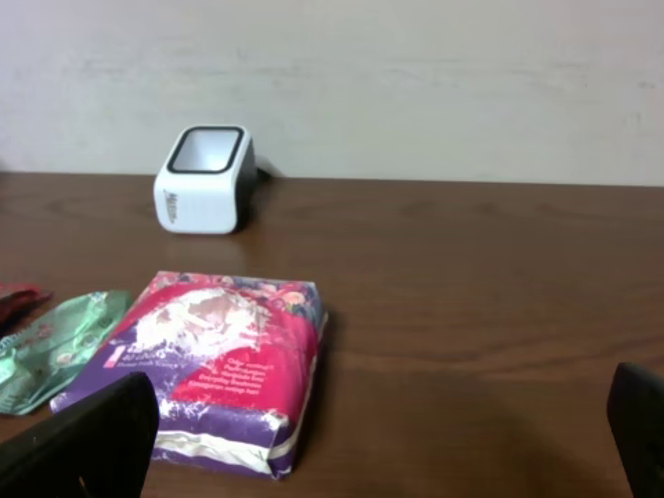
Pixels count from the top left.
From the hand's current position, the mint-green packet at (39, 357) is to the left.
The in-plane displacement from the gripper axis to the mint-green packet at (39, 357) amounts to 22.1 centimeters left and 11.6 centimeters down.
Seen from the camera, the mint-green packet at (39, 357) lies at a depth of 29.1 centimeters.
